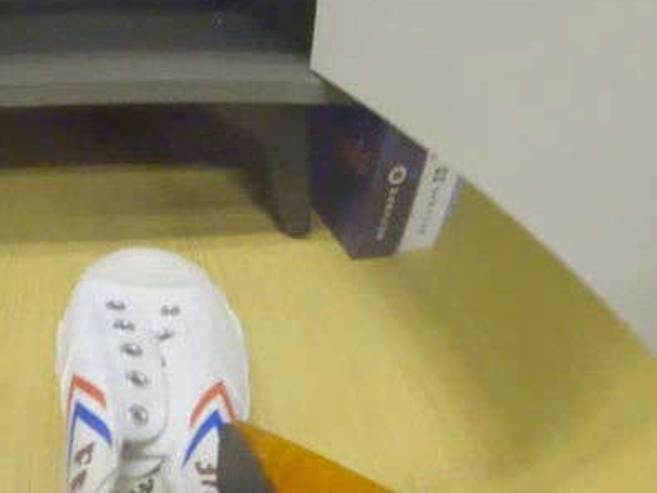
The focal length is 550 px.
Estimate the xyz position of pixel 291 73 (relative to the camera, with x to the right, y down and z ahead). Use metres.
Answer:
(-0.017, -0.113, 0.299)

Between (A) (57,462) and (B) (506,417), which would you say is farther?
(B) (506,417)

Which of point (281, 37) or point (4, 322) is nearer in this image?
point (4, 322)

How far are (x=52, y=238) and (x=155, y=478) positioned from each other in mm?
213

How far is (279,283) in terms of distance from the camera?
328 mm

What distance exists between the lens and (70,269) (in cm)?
28.9

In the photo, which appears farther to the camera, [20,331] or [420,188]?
[420,188]

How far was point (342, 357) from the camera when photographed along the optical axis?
0.954 feet

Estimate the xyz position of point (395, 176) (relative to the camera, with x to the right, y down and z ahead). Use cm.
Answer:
(4.5, -4.8, 34.0)

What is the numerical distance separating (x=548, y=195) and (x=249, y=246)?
22.1 centimetres

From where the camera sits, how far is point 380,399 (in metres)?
0.274

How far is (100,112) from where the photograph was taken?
0.480m

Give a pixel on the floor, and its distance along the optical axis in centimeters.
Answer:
(458, 384), 29.6 centimeters

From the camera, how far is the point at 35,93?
0.226m

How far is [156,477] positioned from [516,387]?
0.736ft

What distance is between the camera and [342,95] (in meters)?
0.305

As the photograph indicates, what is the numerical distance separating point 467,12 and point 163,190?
0.908 feet

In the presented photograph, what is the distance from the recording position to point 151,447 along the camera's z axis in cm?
17.3
